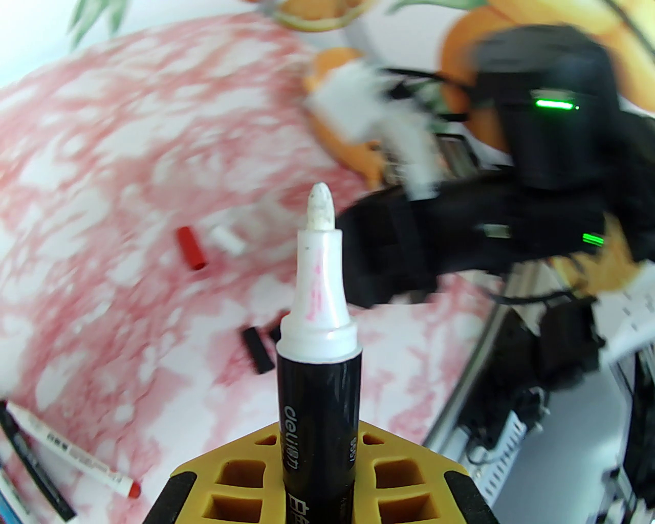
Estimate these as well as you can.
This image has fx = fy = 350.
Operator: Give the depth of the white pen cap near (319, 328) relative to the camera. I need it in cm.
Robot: Approximately 5.4 cm.
